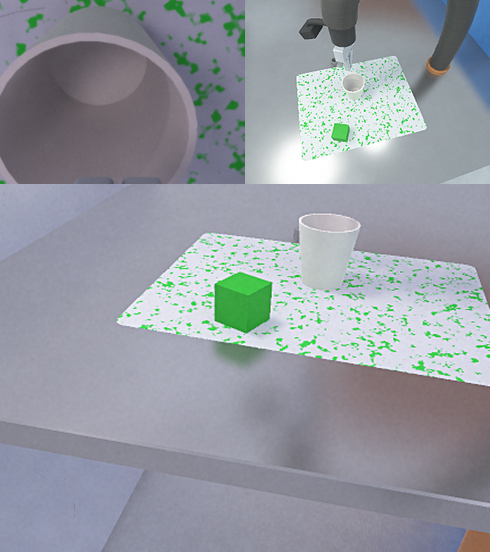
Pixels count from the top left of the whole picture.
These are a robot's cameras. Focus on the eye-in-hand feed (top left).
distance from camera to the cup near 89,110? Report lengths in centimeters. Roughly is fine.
27 centimeters

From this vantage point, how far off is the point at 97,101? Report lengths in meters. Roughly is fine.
0.27 meters

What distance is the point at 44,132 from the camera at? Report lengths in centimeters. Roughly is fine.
24 centimeters

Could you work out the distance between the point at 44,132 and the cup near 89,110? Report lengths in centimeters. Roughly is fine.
4 centimeters

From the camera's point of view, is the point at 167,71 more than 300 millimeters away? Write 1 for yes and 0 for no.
0

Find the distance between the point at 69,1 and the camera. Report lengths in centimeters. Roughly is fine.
26 centimeters

